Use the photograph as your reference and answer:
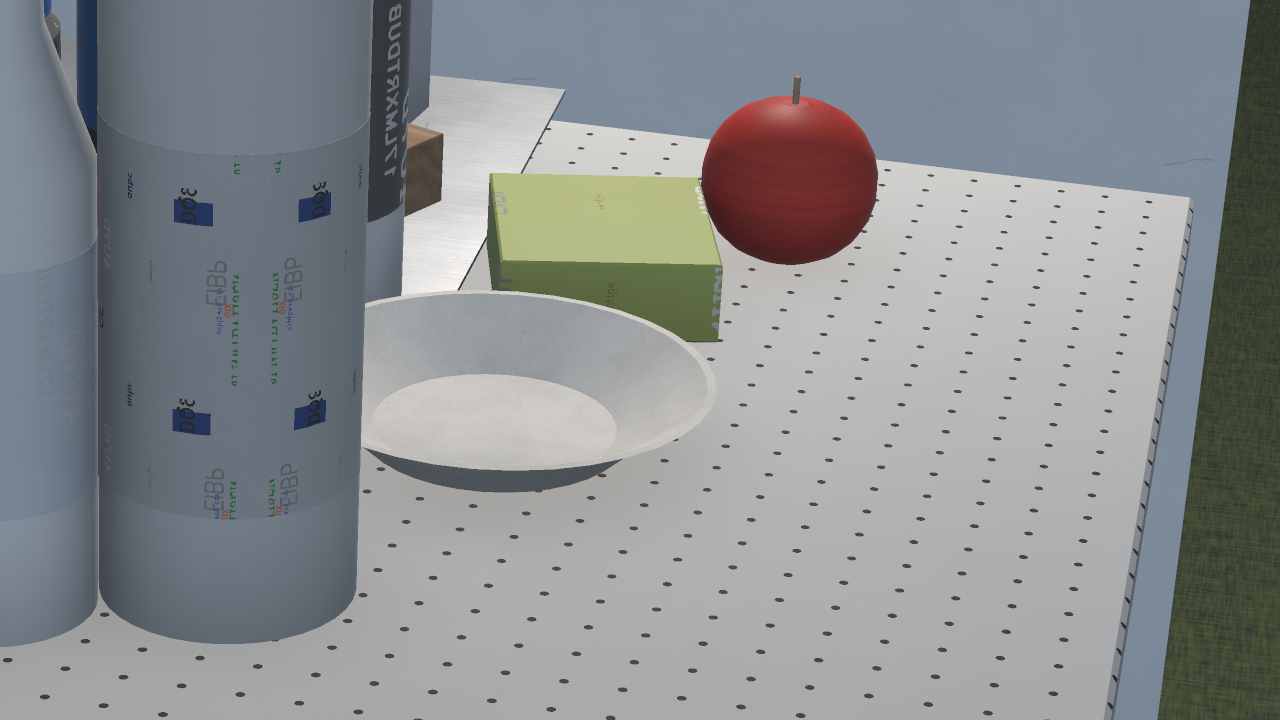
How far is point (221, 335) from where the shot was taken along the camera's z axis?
101.4 cm

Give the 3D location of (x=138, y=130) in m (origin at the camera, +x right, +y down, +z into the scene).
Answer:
(-0.137, -0.062, 0.999)

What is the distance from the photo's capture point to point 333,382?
1038 millimetres

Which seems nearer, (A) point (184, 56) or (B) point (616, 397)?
(A) point (184, 56)

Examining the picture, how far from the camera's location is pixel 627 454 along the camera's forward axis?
1132 millimetres

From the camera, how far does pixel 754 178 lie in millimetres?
1311

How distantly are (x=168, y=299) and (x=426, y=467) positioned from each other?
0.14 m

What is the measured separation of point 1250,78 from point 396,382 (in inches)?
117.34

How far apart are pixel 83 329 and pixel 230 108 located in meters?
0.08

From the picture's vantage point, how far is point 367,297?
1.26 metres

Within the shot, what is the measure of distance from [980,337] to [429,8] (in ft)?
0.95

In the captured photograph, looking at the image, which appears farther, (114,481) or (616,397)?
(616,397)

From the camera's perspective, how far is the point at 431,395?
1.21m

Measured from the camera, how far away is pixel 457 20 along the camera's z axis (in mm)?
1811

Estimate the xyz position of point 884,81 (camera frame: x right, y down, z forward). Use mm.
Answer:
(119, -135, 1780)

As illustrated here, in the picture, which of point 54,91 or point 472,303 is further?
point 472,303

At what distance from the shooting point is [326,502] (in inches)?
41.40
